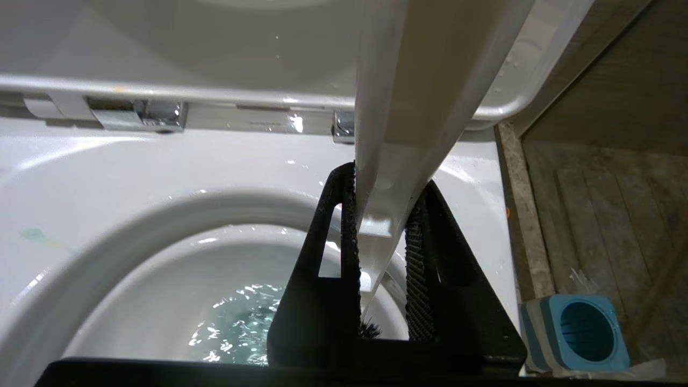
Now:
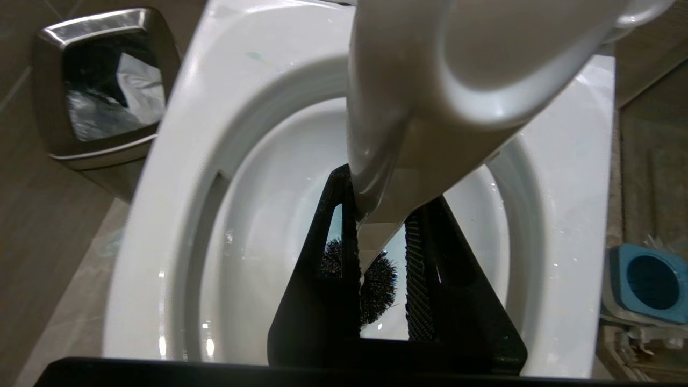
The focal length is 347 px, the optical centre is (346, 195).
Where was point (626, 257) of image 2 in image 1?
[557, 309]
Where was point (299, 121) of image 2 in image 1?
[135, 285]
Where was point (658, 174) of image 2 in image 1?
[567, 194]
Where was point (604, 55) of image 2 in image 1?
[484, 142]
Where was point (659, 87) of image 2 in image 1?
[549, 116]
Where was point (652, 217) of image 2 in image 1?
[571, 241]
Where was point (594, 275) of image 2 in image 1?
out of view
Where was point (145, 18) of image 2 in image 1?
out of view
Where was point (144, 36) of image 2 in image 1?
out of view
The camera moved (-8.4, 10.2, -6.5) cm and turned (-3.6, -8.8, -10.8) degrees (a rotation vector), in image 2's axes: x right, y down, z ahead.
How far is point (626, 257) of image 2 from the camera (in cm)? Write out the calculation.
Match in image 1: (557, 309)
Lens distortion: small
Corrected for the turn = (557, 309) rotated by (3.6, 8.8, 10.8) degrees = (605, 342)
Parallax in y = 342 - 257 = 85 px
Pixels from centre = 342 - 195 = 147 px
Depth = (focal length * move down - pixels from centre * move ahead) / parallax = (347 * 10.2 - 147 * (-6.5)) / 85 = (3539.4 - (-955.5)) / 85 = 4494.9 / 85 = 52.9 cm
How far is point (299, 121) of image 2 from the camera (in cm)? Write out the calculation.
Match in image 1: (135, 285)
Lens distortion: small
Corrected for the turn = (135, 285) rotated by (3.6, 8.8, 10.8) degrees = (194, 224)
Parallax in x = 194 - 299 = -105 px
Pixels from centre = 194 - 346 = -152 px
Depth = (focal length * move right - pixels from centre * move ahead) / parallax = (347 * (-8.4) - (-152) * (-6.5)) / (-105) = (-2914.8 - 988) / (-105) = -3902.8 / (-105) = 37.2 cm
